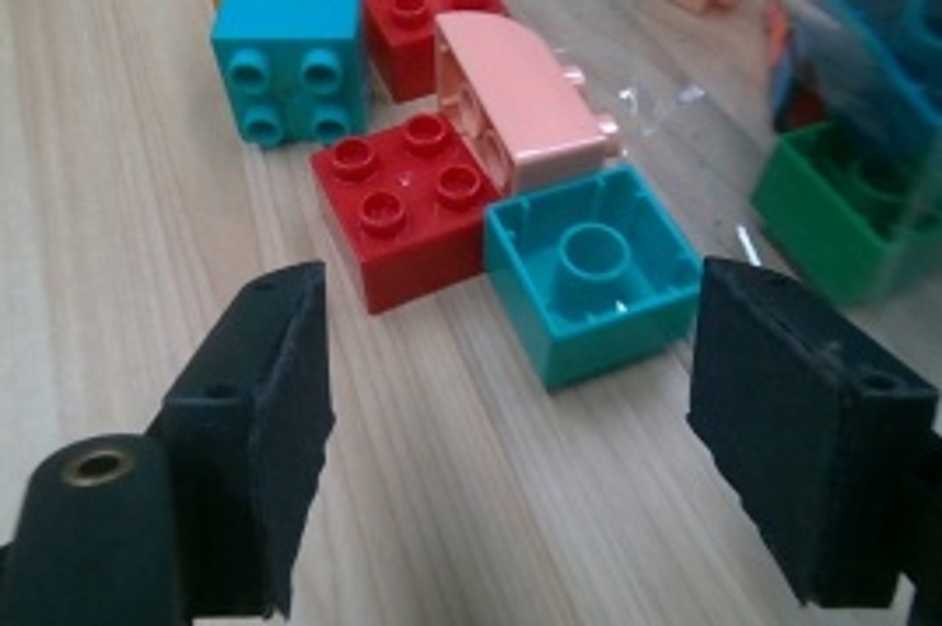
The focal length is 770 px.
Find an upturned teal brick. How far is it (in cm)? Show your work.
Pixel: (586, 271)
Opposite edges: (554, 187), (640, 359)
Span in the image = sqrt((640 - 554)^2 + (359 - 187)^2) = 192 px
Real span: about 3.7 cm
Distance = focal length * real span / span in the image = 770 * 3.7 / 192 = 14.8 cm
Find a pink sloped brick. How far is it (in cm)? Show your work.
Pixel: (516, 106)
Opposite edges: (460, 131), (559, 64)
Span in the image = sqrt((559 - 460)^2 + (131 - 64)^2) = 120 px
Real span: about 2.4 cm
Distance = focal length * real span / span in the image = 770 * 2.4 / 120 = 15.4 cm
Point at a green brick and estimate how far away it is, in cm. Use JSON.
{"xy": [894, 201], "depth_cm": 14.2}
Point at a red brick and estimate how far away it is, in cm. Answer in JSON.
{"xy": [400, 204], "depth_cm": 14.7}
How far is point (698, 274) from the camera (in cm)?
13.3
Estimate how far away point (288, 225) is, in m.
0.17
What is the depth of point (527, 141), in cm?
14.3
